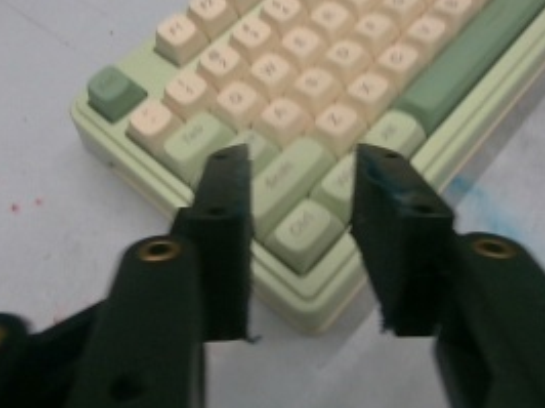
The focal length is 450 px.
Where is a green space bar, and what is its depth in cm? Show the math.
Pixel: (437, 91)
Opposite edges: (472, 22), (503, 52)
Size in pixels = √((503 − 472)² + (52 − 22)²) = 43 px
True size ≈ 1.7 cm
Distance from the camera = focal length × true size / size in pixels = 450 × 1.7 / 43 = 17.8 cm
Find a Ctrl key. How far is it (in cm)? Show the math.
Pixel: (117, 93)
Opposite edges: (95, 110), (127, 78)
Size in pixels = √((127 − 95)² + (110 − 78)²) = 45 px
True size ≈ 1.9 cm
Distance from the camera = focal length × true size / size in pixels = 450 × 1.9 / 45 = 19.0 cm
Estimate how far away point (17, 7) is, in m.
0.29
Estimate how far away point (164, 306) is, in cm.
6.6
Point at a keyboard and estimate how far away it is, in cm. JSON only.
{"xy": [310, 60], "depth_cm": 18.1}
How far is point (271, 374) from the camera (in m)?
0.15
